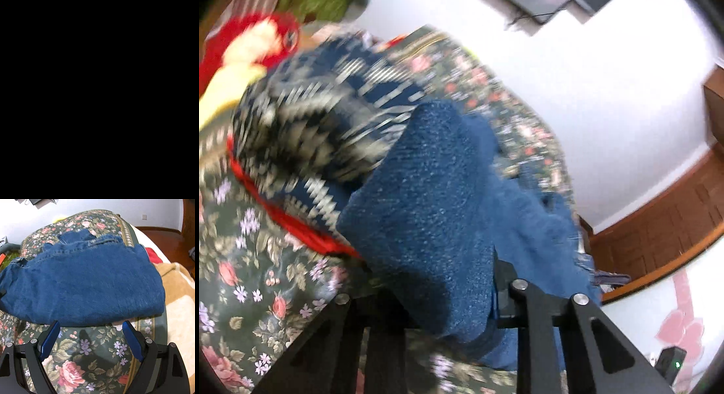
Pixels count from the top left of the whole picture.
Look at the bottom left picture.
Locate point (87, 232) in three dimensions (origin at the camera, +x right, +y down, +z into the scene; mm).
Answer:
(-26, -196, 235)

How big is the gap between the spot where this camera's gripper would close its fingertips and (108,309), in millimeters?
32

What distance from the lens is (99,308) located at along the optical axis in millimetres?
134

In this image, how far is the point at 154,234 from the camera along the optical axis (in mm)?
999

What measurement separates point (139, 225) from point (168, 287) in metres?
1.513

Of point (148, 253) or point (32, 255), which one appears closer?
point (148, 253)

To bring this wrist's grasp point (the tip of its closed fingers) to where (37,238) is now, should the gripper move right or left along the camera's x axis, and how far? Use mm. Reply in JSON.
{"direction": "left", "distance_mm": 385}

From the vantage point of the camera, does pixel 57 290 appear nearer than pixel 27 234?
Yes

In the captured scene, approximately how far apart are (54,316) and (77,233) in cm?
26.0

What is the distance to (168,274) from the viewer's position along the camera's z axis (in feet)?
0.485

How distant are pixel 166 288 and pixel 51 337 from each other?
19.1cm

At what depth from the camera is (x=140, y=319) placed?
13.7 cm

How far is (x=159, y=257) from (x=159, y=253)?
2.2cm

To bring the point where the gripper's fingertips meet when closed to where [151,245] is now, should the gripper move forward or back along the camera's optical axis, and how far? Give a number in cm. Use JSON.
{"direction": "forward", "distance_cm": 14.2}

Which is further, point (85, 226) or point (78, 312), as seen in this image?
point (85, 226)

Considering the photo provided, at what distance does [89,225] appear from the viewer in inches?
13.51

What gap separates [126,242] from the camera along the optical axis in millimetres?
289

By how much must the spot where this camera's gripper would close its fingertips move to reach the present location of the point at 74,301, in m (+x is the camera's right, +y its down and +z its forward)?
(-0.029, -0.032, 0.017)

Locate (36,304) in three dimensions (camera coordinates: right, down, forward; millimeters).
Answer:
(-122, 14, 156)

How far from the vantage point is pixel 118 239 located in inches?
8.26

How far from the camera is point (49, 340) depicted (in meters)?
0.071

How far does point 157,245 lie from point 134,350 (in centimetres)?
132.6

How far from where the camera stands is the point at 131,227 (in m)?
0.331

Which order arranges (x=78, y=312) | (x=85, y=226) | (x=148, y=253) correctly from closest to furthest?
(x=78, y=312)
(x=148, y=253)
(x=85, y=226)

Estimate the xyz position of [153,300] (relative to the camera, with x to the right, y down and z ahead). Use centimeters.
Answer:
(8.2, 0.6, 11.8)

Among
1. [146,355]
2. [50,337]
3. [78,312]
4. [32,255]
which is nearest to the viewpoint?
[146,355]

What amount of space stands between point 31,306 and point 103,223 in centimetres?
46.3
